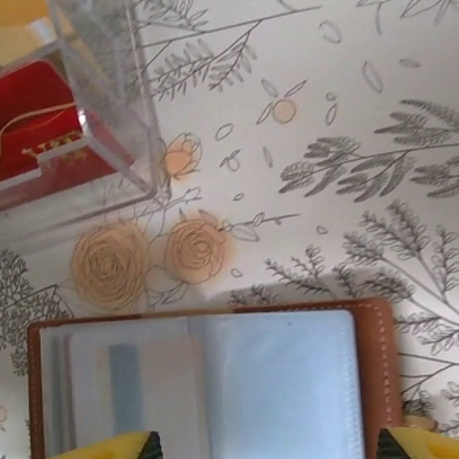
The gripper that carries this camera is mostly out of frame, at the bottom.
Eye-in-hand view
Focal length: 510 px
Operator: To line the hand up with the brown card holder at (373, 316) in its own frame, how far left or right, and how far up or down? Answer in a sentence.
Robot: Aligning the claw with the brown card holder at (373, 316) in the gripper's own frame takes 37 millimetres right and 21 millimetres down.
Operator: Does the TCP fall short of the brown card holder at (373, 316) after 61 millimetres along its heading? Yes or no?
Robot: yes
